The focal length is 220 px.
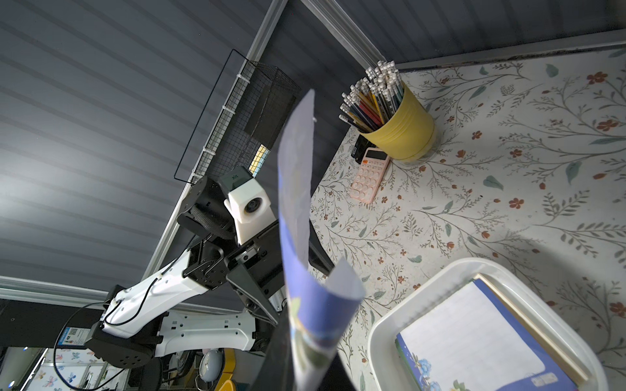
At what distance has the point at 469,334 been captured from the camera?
31.6 centimetres

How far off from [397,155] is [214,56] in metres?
0.51

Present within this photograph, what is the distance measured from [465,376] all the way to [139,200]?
0.78 meters

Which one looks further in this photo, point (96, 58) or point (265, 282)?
point (96, 58)

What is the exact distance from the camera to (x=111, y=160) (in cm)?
56.0

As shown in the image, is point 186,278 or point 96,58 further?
point 96,58

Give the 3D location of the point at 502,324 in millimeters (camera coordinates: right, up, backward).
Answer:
(266, -165, -293)

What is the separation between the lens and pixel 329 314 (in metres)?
0.07

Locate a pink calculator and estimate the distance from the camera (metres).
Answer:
(369, 174), 0.586 metres

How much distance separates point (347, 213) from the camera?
621 millimetres

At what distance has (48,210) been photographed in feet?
1.80

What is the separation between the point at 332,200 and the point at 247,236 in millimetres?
484

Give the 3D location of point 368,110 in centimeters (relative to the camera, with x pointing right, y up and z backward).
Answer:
(13.2, 15.4, -44.5)

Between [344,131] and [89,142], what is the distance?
716 mm

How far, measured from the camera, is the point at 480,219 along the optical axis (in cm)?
36.5

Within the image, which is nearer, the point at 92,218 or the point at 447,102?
the point at 447,102

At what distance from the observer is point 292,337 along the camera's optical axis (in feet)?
0.23

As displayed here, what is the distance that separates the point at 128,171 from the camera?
58.1 centimetres
